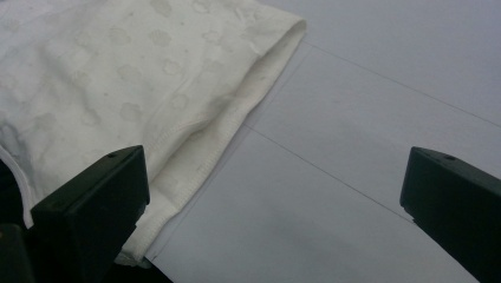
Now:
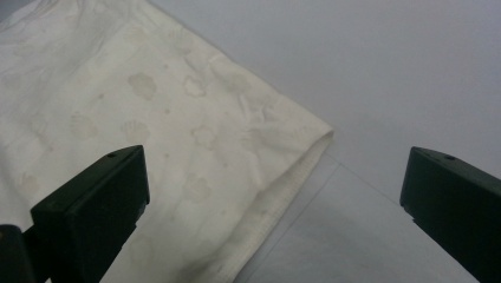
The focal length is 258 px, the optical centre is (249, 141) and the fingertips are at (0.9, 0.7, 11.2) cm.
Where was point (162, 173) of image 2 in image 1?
[184, 61]
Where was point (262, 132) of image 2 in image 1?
[255, 27]
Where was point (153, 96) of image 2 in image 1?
[170, 14]
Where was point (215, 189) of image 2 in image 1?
[226, 64]
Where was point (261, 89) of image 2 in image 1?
[251, 2]
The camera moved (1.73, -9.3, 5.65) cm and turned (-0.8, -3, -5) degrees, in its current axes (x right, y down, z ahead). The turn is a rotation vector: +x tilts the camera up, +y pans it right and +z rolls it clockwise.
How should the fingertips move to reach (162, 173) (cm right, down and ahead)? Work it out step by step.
Match in image 1: (184, 61)
Lens distortion: small
Without the rotation = (184, 61) rotated by (0.8, 3, 5) degrees = (205, 53)
Shift in y = 53 - 173 = -120 px
Pixels from centre = 53 - 141 = -88 px
Depth = (focal length · move down - pixels from centre · move ahead) / shift = (258 · (-9.3) - (-88) · 5.65) / (-120) = (-2399.4 - (-497.2)) / (-120) = -1902.2 / (-120) = 15.9 cm
Right of the camera = (x - centre x) · depth / focal length = (162 - 249) · 15.9 / 258 = -5.4 cm
Down from the camera = (y - centre y) · depth / focal length = (173 - 141) · 15.9 / 258 = 2.0 cm
From the fingertips = (right, down, depth) - fingertips = (-5.4, 2.0, 15.9) - (0.9, 0.7, 11.2) = (-6.3, 1.3, 4.7) cm
Between the fingers? no
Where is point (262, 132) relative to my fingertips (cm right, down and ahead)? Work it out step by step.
Match in image 1: (255, 27)
Lens distortion: small
Without the rotation = (255, 27) rotated by (0.8, 3, 5) degrees = (279, 24)
Shift in y = 24 - 132 = -108 px
Pixels from centre = 24 - 141 = -117 px
Depth = (focal length · move down - pixels from centre · move ahead) / shift = (258 · (-9.3) - (-117) · 5.65) / (-108) = (-2399.4 - (-661.05)) / (-108) = -1738.35 / (-108) = 16.1 cm
Right of the camera = (x - centre x) · depth / focal length = (262 - 249) · 16.1 / 258 = 0.8 cm
Down from the camera = (y - centre y) · depth / focal length = (132 - 141) · 16.1 / 258 = -0.6 cm
From the fingertips = (right, down, depth) - fingertips = (0.8, -0.6, 16.1) - (0.9, 0.7, 11.2) = (-0.1, -1.3, 4.9) cm
Between the fingers? no
